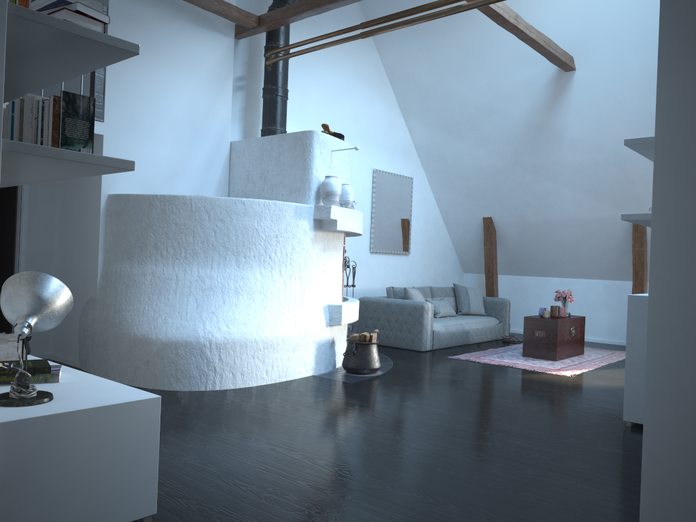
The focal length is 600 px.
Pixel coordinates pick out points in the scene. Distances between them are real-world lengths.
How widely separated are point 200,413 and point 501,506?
219cm

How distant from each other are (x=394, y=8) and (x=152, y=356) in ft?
18.6

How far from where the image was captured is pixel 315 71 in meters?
7.67

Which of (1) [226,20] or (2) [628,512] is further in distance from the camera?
(1) [226,20]

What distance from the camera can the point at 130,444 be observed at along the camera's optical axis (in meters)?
2.31

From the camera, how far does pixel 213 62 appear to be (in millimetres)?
6248

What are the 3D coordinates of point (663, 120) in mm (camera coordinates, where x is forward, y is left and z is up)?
(2272, -1190, 529)

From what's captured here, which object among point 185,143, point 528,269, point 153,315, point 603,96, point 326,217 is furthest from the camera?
point 528,269

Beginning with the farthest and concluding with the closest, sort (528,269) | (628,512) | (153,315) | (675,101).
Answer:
(528,269) > (153,315) > (628,512) > (675,101)

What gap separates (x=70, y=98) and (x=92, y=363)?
364cm

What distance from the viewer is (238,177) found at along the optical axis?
6351 mm

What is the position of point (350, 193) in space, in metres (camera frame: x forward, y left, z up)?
(5.90, -0.02, 0.66)

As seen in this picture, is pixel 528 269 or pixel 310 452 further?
pixel 528 269

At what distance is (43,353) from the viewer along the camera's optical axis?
591 cm

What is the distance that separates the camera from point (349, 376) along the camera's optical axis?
565cm

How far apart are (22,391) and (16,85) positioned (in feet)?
4.74

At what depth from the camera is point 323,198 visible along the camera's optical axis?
224 inches

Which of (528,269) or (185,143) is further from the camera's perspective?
(528,269)

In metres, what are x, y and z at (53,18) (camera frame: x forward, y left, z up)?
(2.05, 1.00, 0.83)

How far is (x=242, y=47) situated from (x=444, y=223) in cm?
471

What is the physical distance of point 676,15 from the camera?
222 cm

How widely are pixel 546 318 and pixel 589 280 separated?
2.44m

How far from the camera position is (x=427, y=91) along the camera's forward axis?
28.2 ft
